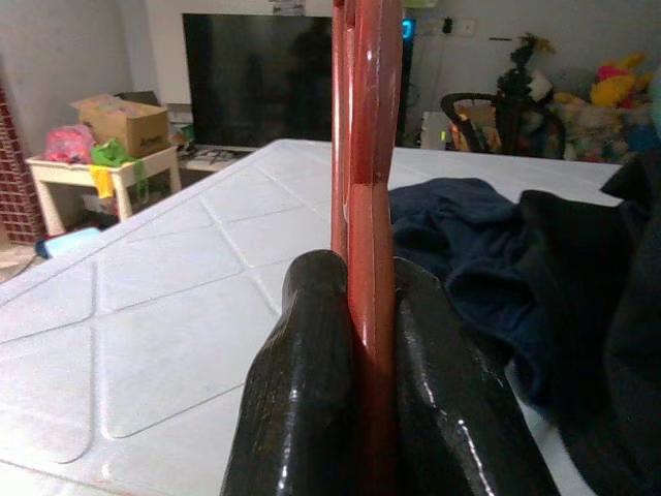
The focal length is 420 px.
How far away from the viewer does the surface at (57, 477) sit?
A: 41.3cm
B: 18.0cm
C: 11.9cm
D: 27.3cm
B
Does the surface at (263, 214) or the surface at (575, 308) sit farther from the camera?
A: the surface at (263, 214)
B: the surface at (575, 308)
A
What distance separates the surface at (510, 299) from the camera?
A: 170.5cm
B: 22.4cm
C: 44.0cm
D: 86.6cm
B
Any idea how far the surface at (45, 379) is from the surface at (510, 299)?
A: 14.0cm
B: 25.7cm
B
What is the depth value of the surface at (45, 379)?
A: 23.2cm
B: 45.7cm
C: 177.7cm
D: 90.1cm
A
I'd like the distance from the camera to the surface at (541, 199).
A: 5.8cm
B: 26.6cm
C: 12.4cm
B
